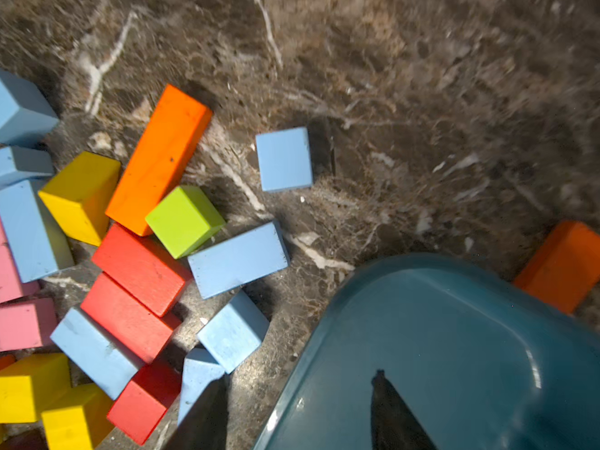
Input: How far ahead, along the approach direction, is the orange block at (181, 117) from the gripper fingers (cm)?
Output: Estimated 13.5 cm.
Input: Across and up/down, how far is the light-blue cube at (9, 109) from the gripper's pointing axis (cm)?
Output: Move the gripper 17.4 cm left and 6.2 cm up.
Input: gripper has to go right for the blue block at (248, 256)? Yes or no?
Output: no
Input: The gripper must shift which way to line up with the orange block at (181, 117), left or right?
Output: Pretty sure it's left.
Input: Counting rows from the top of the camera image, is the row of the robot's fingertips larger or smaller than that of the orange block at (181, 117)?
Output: The row number is larger for the robot's fingertips.
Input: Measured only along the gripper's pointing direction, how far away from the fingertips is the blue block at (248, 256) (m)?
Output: It's 0.100 m.
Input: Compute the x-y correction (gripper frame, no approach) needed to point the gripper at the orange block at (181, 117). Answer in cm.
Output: In the gripper frame, pointing the fingers straight at the orange block at (181, 117) calls for a shift of 7.2 cm left and 5.6 cm up.
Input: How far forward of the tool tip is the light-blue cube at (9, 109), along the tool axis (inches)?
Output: It's 5.1 in.
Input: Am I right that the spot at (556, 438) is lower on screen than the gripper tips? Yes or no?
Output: Yes.
